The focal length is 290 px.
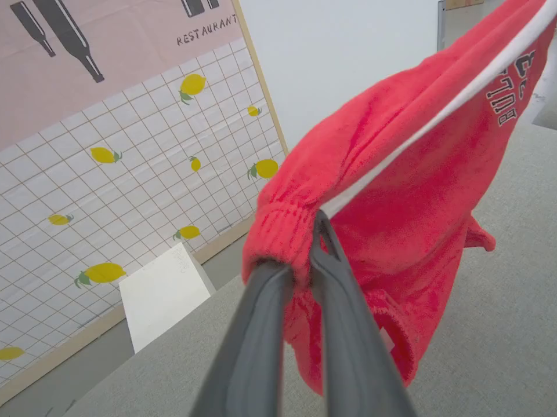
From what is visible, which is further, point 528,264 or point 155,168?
point 155,168

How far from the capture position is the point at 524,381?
0.286 m

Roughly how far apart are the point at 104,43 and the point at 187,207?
47.4 centimetres

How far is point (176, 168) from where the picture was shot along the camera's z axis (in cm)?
83.3

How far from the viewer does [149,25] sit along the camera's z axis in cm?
63.8

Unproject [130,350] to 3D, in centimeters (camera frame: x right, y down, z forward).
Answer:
(-45.0, 43.3, 88.9)

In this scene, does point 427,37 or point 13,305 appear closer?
point 13,305

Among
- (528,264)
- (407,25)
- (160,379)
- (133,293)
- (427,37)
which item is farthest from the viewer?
(427,37)

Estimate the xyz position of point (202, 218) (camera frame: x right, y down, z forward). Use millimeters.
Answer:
(-252, 30, 961)

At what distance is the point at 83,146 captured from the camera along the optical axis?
0.683 metres

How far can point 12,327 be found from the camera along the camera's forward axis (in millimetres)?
790

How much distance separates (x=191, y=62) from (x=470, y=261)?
2.459 feet

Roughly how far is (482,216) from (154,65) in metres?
0.763

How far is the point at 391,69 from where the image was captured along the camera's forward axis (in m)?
1.398

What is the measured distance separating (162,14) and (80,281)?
2.455 feet

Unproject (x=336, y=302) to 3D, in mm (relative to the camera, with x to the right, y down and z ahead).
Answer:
(14, 23, 69)

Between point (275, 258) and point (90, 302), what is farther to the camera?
point (90, 302)

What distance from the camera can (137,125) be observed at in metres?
0.725

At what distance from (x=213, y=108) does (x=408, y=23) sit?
116.3cm

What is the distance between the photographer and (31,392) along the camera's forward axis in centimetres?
89.2

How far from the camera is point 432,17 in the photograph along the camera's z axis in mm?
1393

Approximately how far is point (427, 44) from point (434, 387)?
172.5cm

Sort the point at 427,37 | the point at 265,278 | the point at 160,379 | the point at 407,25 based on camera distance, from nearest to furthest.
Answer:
1. the point at 265,278
2. the point at 160,379
3. the point at 407,25
4. the point at 427,37
